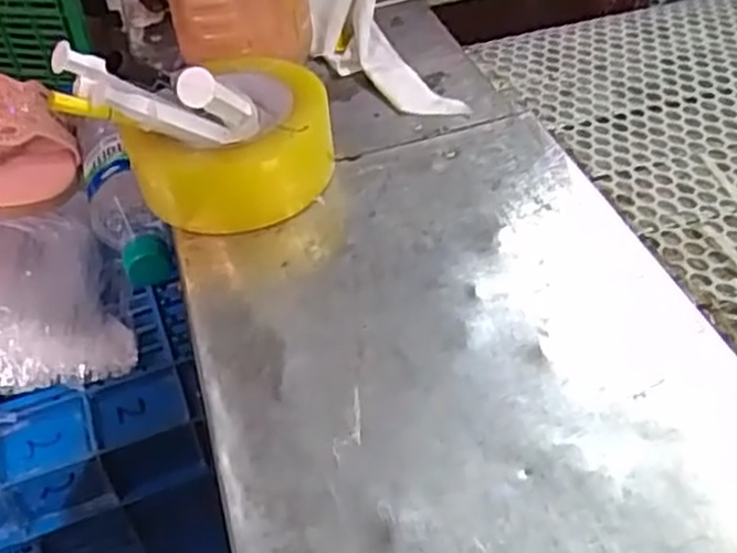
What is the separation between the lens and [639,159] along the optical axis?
1.765ft

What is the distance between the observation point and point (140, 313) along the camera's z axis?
562 millimetres

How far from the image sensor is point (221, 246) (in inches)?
17.98

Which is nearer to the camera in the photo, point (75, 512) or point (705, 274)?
point (705, 274)

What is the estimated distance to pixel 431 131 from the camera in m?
0.517

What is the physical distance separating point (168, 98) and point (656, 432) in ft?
0.997

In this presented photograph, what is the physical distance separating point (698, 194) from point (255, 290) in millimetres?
291

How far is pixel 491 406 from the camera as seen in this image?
361 mm

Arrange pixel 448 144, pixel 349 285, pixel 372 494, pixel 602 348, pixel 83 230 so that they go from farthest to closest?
pixel 83 230
pixel 448 144
pixel 349 285
pixel 602 348
pixel 372 494

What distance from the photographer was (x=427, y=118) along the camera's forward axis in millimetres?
524

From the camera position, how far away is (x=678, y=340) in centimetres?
37.4

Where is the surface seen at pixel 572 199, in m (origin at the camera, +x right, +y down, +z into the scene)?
(0.118, -0.044, 0.452)

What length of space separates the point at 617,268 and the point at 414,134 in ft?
0.551

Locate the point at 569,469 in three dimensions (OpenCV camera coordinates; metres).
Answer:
(0.086, 0.082, 0.335)

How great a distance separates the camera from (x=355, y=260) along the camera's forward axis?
1.427ft

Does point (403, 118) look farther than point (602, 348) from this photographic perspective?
Yes

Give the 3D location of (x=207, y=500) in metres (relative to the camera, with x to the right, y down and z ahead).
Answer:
(-0.108, 0.149, 0.522)

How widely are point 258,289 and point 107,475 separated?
172 millimetres

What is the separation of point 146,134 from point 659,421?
0.306 m

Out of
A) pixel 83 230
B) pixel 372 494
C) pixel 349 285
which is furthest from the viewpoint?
pixel 83 230

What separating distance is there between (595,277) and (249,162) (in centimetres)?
19.7

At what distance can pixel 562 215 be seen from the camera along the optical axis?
0.446m
